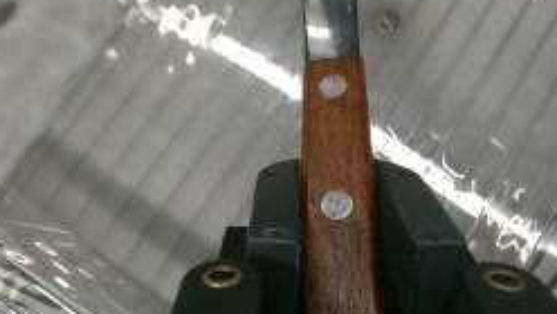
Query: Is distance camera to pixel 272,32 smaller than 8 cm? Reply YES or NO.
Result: NO
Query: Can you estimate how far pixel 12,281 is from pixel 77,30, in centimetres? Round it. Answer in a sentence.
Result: It's about 8 cm.
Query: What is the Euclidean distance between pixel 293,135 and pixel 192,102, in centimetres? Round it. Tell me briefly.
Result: 3 cm
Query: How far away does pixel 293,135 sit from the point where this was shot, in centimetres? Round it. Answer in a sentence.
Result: It's about 15 cm away.
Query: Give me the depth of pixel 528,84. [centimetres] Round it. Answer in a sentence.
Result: I'd estimate 15 cm.
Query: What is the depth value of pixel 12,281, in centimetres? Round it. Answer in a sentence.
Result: I'd say 15 cm.
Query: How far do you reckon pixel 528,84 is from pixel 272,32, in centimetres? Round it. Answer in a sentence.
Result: It's about 8 cm.
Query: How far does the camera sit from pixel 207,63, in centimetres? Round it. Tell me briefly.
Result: Approximately 16 cm.
